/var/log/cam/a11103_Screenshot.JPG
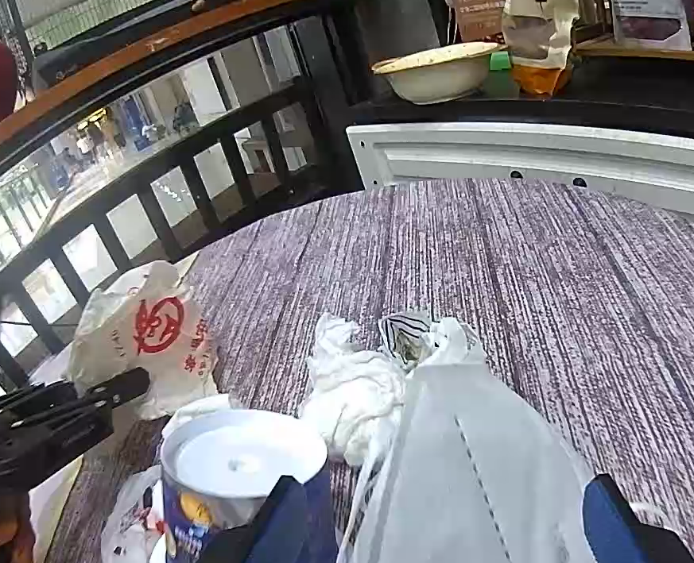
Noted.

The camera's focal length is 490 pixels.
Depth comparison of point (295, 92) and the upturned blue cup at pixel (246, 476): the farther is point (295, 92).
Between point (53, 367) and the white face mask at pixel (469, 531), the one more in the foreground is the white face mask at pixel (469, 531).
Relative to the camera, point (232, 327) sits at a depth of 16 inches.
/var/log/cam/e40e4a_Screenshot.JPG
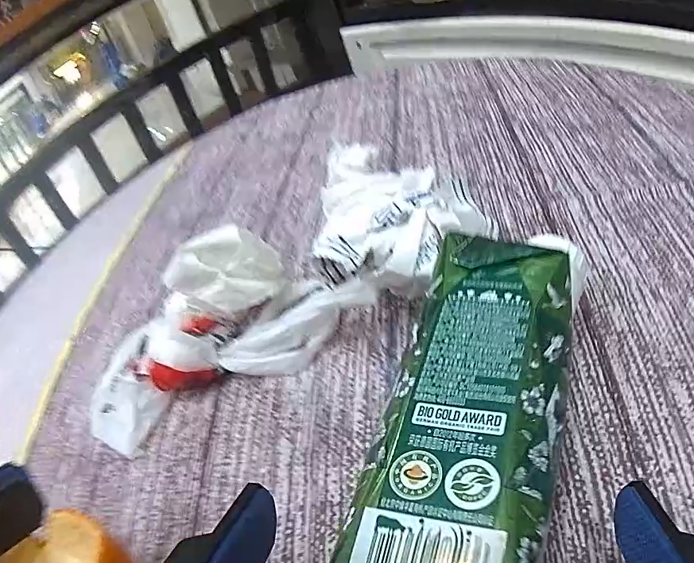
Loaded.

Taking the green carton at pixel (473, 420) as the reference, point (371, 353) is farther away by 4 inches.
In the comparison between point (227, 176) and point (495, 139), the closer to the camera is point (495, 139).
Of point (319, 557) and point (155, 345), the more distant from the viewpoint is point (155, 345).
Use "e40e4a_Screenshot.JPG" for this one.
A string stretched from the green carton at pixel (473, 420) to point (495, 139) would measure 10 inches.
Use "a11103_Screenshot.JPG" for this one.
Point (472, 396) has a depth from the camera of 6 inches.
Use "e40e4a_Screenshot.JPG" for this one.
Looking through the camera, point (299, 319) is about 8 inches away.
